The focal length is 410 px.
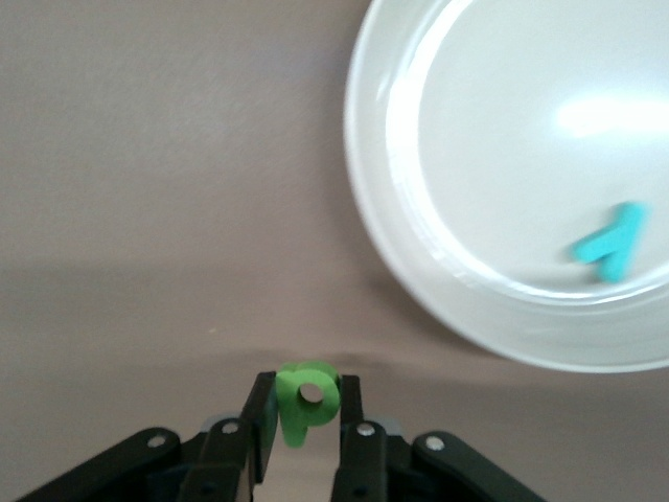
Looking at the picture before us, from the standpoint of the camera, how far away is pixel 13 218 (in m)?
0.202

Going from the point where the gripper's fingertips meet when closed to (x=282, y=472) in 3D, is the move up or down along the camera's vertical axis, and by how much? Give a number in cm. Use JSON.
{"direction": "down", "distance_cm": 5.3}

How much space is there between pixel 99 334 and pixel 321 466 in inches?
5.20

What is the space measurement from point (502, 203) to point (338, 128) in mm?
80

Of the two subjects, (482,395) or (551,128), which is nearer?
(551,128)

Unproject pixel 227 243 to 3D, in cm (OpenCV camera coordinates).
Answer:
(-5.2, -0.5, 19.3)

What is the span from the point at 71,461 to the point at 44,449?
1.6cm

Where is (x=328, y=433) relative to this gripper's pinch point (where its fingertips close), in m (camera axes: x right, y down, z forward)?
(0.007, 0.031, 0.038)

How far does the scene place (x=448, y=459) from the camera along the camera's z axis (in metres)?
0.103

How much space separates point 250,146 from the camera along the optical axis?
0.186 meters

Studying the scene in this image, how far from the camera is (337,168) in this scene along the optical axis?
0.604ft

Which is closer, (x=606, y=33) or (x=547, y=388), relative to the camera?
(x=606, y=33)

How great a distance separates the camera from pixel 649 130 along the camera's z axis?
16.6 cm

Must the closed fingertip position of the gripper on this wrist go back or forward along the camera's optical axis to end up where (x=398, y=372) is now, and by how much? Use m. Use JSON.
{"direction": "forward", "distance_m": 0.030}

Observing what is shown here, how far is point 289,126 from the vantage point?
0.602ft

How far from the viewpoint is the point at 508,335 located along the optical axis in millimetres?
167

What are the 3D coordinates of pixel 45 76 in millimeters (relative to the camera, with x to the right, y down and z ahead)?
(-139, -84, 191)

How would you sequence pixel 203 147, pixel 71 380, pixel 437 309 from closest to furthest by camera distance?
pixel 437 309
pixel 203 147
pixel 71 380

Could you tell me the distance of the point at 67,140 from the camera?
194mm

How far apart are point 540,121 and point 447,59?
4.7 centimetres

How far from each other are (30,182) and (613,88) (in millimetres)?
270

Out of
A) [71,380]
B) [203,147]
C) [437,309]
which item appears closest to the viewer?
[437,309]

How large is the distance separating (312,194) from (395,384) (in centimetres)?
9.9

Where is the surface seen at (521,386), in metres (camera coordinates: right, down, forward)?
(0.087, 0.063, 0.190)

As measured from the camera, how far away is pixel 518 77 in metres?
0.168

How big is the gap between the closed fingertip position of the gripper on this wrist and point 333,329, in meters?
0.039
